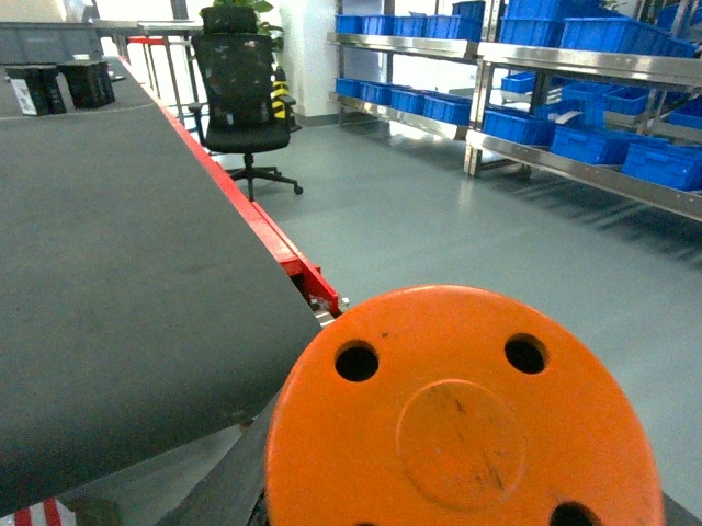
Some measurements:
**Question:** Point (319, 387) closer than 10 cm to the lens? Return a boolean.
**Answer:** True

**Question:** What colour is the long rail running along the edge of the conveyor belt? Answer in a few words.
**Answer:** Bright red

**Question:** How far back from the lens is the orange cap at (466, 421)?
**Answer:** It's about 6.8 cm away.

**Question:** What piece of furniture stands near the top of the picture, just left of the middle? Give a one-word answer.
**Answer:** Chair

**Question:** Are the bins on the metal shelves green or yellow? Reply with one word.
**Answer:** Blue

